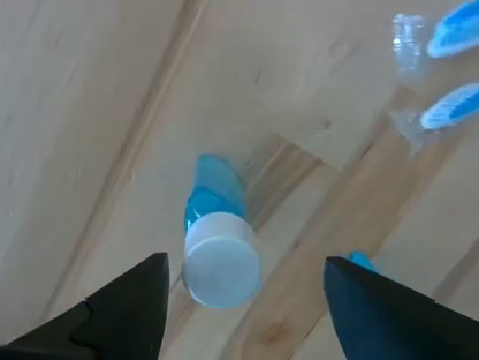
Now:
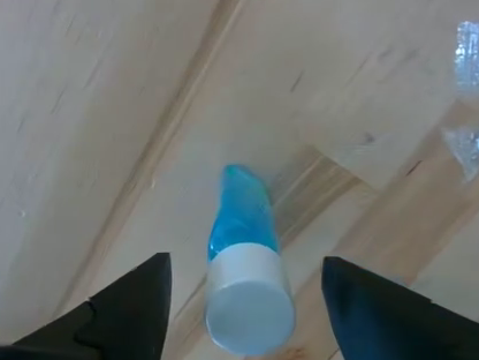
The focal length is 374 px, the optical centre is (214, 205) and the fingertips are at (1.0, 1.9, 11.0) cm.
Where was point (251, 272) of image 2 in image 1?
[222, 233]
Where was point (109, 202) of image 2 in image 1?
[93, 198]
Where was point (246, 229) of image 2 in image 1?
[219, 202]
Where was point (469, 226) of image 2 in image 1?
[421, 197]
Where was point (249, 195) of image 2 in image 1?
[221, 178]
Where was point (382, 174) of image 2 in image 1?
[341, 155]
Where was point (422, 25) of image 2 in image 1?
[361, 19]
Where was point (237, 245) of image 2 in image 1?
[210, 214]
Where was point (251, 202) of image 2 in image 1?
[223, 184]
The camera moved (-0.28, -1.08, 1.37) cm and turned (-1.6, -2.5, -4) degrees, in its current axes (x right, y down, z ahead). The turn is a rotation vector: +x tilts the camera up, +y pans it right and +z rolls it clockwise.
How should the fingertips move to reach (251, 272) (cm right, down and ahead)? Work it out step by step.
Same point in image 1: (222, 233)
Lens distortion: small
With the camera's turn undone = (222, 233) rotated by (1.6, 2.5, 4) degrees = (237, 224)
Shift in y = 224 - 272 = -48 px
Pixels from centre = 224 - 205 = 19 px
Depth = (focal length * move down - pixels from centre * move ahead) / shift = (374 * (-1.08) - 19 * 1.37) / (-48) = (-403.92 - 26.03) / (-48) = -429.95 / (-48) = 9.0 cm
Right of the camera = (x - centre x) * depth / focal length = (251 - 214) * 9.0 / 374 = 0.9 cm
Down from the camera = (y - centre y) * depth / focal length = (272 - 205) * 9.0 / 374 = 1.6 cm
Offset = (right, down, depth) - fingertips = (0.9, 1.6, 9.0) - (1.0, 1.9, 11.0) = (-0.1, -0.3, -2.0) cm
Between the fingers? yes
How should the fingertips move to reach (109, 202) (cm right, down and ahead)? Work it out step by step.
Same point in image 1: (93, 198)
Lens distortion: small
With the camera's turn undone = (93, 198) rotated by (1.6, 2.5, 4) degrees = (112, 180)
Shift in y = 180 - 202 = -22 px
Pixels from centre = 180 - 205 = -25 px
Depth = (focal length * move down - pixels from centre * move ahead) / shift = (374 * (-1.08) - (-25) * 1.37) / (-22) = (-403.92 - (-34.25)) / (-22) = -369.67 / (-22) = 16.8 cm
Right of the camera = (x - centre x) * depth / focal length = (109 - 214) * 16.8 / 374 = -4.7 cm
Down from the camera = (y - centre y) * depth / focal length = (202 - 205) * 16.8 / 374 = -0.1 cm
Offset = (right, down, depth) - fingertips = (-4.7, -0.1, 16.8) - (1.0, 1.9, 11.0) = (-5.7, -2.0, 5.8) cm
Between the fingers? no
